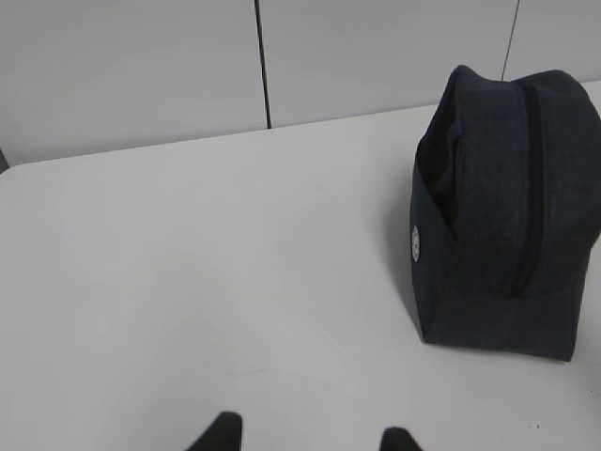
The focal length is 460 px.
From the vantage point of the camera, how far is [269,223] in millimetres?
534

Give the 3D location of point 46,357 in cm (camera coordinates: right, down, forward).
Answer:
(-22.5, 13.0, 41.4)

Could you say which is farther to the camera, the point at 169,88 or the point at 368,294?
the point at 169,88

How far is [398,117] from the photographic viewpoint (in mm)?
691

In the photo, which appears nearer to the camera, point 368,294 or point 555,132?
point 555,132

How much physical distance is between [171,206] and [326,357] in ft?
0.895

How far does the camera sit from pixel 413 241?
44.8 cm

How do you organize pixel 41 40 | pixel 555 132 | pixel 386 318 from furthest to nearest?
pixel 41 40 > pixel 386 318 > pixel 555 132

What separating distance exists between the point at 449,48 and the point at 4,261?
63.2cm

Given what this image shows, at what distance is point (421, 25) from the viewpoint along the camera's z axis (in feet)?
2.108

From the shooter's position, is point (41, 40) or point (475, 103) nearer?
point (475, 103)

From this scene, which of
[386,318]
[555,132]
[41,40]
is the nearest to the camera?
[555,132]

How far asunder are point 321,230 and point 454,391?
21.4 centimetres

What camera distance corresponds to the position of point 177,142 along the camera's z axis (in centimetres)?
68.7

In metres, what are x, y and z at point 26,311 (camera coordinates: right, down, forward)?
(-0.265, 0.098, 0.451)

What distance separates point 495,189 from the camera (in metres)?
0.323

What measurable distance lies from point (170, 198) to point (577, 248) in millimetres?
433

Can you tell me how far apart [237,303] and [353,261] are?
0.128 m

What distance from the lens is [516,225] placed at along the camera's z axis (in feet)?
1.051

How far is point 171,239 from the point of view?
51.9 centimetres

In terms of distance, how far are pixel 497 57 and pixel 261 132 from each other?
372 millimetres

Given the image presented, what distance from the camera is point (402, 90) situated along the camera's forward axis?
70.5 centimetres

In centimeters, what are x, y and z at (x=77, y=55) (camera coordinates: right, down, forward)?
(-27.8, -19.3, 58.1)
